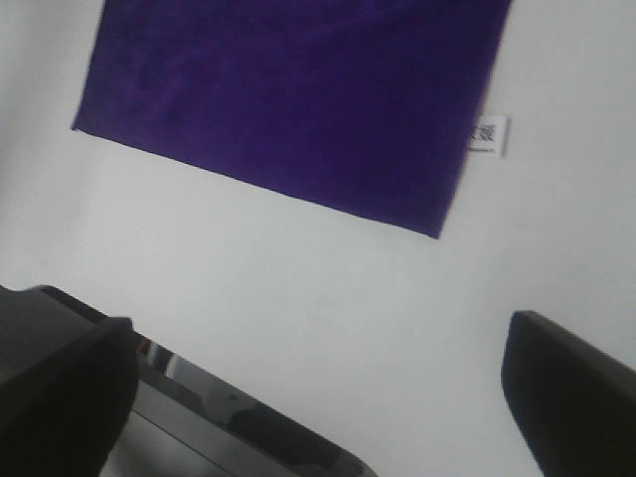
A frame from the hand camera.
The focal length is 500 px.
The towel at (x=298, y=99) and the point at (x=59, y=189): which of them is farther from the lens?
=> the point at (x=59, y=189)
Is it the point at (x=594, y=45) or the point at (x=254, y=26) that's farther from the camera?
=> the point at (x=254, y=26)
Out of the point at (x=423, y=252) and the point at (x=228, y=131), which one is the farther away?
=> the point at (x=228, y=131)
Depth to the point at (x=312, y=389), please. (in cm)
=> ~32.7 cm
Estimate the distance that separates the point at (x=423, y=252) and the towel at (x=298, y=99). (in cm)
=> ~13.2 cm
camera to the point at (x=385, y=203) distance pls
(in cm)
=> ~31.2 cm
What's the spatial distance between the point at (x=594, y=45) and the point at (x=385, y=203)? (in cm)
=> ~14.4 cm
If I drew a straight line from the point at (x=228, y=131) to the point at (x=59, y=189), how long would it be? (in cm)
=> ~17.3 cm
